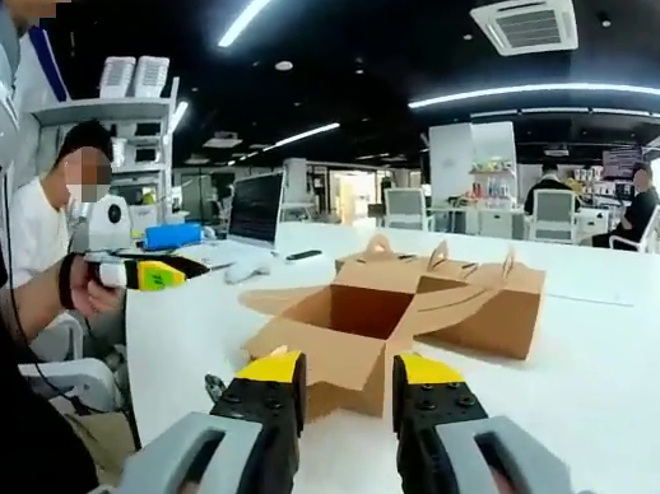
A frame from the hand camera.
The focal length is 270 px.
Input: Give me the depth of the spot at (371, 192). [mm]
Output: 5197 mm
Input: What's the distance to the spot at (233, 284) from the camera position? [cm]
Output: 54.9 cm
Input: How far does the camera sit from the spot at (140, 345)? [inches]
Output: 11.0 in
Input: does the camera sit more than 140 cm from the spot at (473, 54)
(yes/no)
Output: yes
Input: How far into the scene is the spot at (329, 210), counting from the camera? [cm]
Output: 518.2 cm
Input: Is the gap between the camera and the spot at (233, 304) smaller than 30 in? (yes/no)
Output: yes
